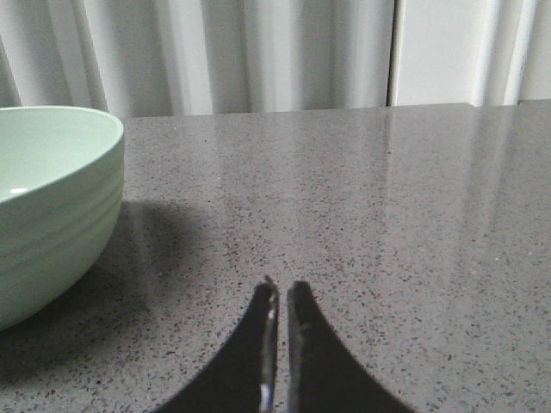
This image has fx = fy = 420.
The lateral shift required before the jaws line up with the green bowl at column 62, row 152 is 161 millimetres left.
The approach depth from the fingertips to the green bowl is about 216 millimetres.
